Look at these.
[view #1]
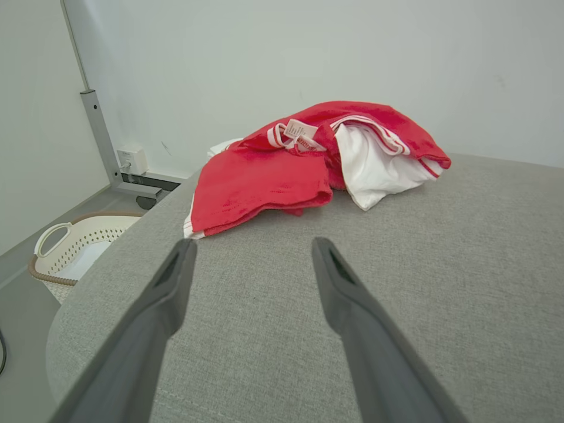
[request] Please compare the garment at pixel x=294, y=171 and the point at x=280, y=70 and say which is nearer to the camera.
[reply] The nearer one is the garment at pixel x=294, y=171.
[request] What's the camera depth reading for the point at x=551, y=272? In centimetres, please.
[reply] The depth is 24.7cm.
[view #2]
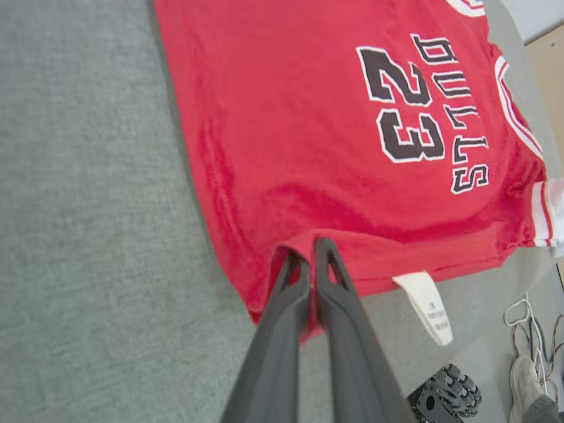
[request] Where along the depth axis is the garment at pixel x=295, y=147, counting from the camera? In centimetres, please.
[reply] Roughly 15.3cm from the viewpoint.
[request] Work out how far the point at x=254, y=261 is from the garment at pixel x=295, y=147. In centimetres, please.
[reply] Somewhere around 6.3cm.
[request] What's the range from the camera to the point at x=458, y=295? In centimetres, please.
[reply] Roughly 23.1cm.
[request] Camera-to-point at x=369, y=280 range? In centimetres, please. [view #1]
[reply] Roughly 23.9cm from the viewpoint.
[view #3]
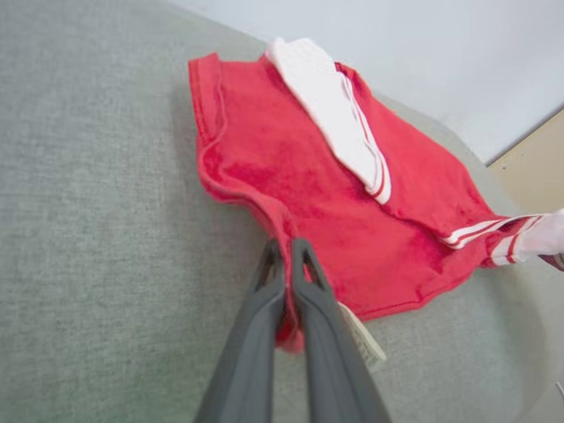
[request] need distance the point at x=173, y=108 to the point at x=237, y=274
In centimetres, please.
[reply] I'd say 10.7cm.
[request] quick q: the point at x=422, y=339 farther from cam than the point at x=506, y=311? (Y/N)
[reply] N
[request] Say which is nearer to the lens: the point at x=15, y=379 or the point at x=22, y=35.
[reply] The point at x=15, y=379 is closer.
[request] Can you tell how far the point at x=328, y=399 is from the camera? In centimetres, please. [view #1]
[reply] I'd estimate 16.6cm.
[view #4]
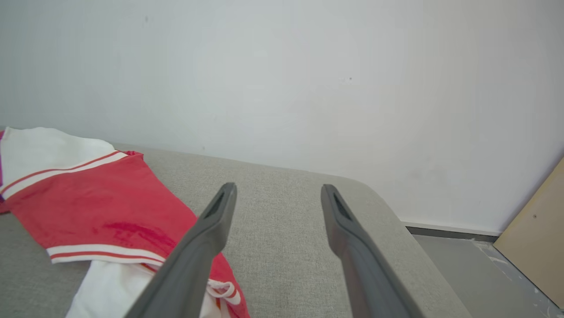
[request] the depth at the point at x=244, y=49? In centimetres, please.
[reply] It's 55.8cm away.
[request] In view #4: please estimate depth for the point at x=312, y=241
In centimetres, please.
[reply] The depth is 28.3cm.
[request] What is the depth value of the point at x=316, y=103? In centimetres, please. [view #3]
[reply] I'd say 19.0cm.
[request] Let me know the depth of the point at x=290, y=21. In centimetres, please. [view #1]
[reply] The depth is 63.2cm.
